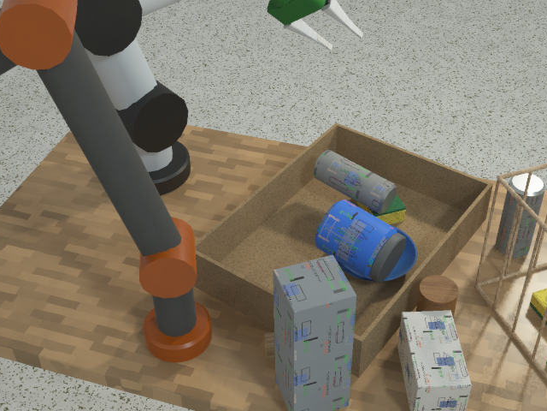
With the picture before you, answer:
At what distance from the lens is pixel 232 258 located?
1257mm

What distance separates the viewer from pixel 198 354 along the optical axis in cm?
110.6

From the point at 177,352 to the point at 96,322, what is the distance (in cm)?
15.2

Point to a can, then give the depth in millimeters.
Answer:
[526,220], 1194 millimeters

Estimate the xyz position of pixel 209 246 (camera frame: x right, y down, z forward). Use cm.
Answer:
(-9.6, 6.1, 120.7)

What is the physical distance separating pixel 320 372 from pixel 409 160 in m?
0.50

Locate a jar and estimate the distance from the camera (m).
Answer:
[360, 241], 1.136 m

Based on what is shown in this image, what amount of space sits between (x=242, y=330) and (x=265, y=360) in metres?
0.06

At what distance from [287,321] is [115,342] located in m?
0.32

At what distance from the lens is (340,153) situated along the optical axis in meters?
1.44

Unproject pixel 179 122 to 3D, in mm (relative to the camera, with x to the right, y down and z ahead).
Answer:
(-156, -139, 1334)

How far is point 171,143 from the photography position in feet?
4.41

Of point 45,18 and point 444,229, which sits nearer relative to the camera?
point 45,18

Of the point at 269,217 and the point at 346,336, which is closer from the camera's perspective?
the point at 346,336

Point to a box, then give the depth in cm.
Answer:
(314,335), 92.7 cm

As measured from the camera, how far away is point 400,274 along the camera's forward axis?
1199mm

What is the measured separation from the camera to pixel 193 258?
101.8cm

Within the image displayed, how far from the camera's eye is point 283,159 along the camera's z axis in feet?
4.78

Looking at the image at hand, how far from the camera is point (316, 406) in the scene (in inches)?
40.13

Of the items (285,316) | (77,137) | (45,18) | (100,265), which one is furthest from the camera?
(100,265)
